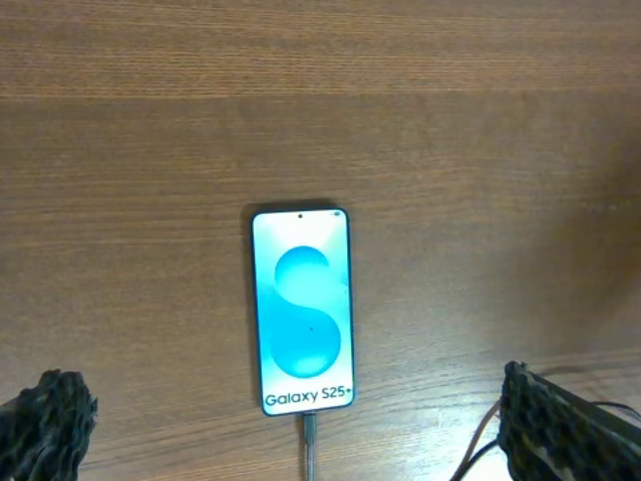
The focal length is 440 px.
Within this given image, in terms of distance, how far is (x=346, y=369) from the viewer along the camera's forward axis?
34.2cm

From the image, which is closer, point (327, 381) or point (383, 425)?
point (327, 381)

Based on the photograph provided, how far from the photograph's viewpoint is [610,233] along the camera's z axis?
0.409m

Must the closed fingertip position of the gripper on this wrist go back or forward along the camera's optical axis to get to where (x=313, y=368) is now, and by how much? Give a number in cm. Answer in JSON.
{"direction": "forward", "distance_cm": 24.1}

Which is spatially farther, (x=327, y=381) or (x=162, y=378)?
(x=327, y=381)

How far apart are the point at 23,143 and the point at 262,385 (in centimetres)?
24.2

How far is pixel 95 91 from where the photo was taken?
0.964 ft

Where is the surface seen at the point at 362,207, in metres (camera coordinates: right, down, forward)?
(0.033, -0.026, 0.348)

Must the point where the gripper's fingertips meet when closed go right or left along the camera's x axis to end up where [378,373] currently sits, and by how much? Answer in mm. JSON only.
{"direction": "right", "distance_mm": 53}

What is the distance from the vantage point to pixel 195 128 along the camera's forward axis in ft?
1.024

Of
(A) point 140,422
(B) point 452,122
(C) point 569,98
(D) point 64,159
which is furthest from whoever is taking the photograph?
(C) point 569,98

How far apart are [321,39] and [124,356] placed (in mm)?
279

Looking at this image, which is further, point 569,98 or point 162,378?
point 569,98

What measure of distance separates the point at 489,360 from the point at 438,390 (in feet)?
0.175

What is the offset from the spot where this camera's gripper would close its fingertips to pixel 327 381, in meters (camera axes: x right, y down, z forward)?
(0.011, 0.076, 0.244)

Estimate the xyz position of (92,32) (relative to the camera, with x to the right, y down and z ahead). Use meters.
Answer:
(-0.158, -0.144, 0.291)

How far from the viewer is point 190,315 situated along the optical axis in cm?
31.9

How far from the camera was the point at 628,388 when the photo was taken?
16.78 inches

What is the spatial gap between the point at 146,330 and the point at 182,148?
13.6cm

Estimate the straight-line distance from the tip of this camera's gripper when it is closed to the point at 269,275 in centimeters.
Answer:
23.0

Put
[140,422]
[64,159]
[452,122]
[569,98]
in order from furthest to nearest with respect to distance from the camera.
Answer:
[569,98] → [452,122] → [140,422] → [64,159]

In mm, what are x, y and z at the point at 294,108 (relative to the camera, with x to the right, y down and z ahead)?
(-20, -100, 329)

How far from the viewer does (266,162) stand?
0.327 meters

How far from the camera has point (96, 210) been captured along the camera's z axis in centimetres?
29.9

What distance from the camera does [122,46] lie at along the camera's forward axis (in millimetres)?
296

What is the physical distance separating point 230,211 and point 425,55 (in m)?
0.200

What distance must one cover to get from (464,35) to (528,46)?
6.1cm
